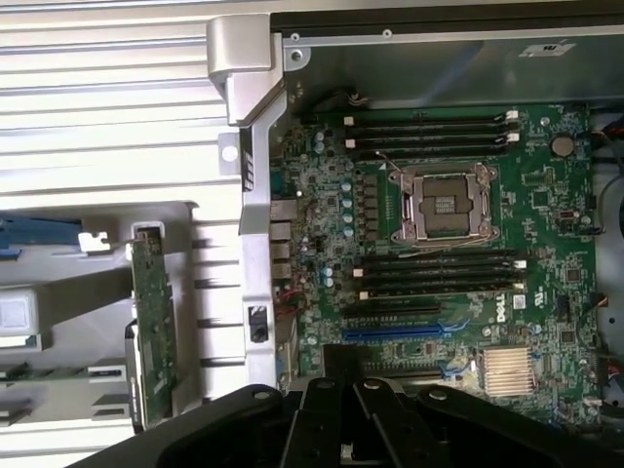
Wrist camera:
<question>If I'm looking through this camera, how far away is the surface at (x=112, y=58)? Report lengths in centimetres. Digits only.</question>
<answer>37</answer>
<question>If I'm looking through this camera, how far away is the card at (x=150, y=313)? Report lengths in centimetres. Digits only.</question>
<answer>32</answer>
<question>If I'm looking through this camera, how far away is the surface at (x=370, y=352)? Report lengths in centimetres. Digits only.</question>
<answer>35</answer>
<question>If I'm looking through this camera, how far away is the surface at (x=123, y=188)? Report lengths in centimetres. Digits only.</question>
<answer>38</answer>
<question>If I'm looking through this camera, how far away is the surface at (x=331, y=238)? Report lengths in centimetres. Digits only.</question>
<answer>36</answer>
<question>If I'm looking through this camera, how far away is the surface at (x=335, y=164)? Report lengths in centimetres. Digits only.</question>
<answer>36</answer>
